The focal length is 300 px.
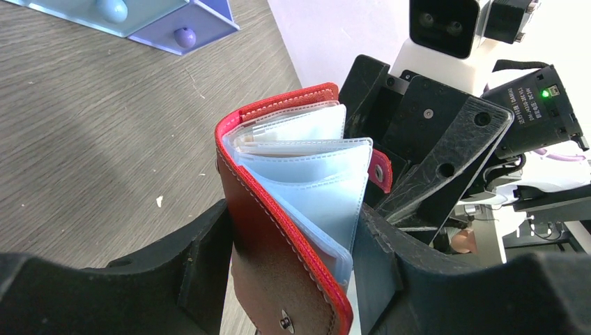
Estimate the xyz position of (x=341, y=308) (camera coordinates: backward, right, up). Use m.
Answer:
(-0.084, 0.013, -0.039)

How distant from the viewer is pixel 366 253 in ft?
0.34

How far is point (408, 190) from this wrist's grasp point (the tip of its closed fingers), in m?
0.07

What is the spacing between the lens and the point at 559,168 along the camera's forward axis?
0.36m

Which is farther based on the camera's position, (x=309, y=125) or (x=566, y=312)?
(x=309, y=125)

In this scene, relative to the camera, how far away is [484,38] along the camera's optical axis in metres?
0.17

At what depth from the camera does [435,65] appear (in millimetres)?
189

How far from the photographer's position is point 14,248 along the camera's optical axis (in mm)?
164

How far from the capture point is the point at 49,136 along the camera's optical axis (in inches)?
7.58

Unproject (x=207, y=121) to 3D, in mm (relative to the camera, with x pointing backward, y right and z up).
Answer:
(-349, -102, 54)

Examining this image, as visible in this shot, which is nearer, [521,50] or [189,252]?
[189,252]

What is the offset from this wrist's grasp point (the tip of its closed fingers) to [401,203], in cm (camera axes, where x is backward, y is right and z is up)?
(-0.9, 5.9, 0.0)

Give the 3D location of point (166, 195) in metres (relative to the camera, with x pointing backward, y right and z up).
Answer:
(-0.269, -0.115, -0.025)

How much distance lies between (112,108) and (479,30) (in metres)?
0.26

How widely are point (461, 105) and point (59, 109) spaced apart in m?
0.26

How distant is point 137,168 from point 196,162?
0.07 metres

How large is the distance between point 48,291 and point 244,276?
102mm

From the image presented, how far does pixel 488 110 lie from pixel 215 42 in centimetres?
35.0

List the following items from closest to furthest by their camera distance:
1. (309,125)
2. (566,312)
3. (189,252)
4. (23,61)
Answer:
1. (566,312)
2. (189,252)
3. (309,125)
4. (23,61)

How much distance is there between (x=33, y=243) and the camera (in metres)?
0.17

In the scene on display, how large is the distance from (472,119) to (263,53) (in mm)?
455

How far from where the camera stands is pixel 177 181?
285mm

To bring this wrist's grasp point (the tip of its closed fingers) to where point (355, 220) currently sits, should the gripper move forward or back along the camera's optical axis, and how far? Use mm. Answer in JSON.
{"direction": "back", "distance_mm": 32}

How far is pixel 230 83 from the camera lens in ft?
1.36

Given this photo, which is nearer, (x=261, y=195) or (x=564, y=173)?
(x=261, y=195)

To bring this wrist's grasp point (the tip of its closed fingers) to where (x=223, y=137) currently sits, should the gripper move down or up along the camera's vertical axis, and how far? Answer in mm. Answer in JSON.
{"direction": "up", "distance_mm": 30}

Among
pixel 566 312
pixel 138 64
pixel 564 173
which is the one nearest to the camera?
pixel 566 312
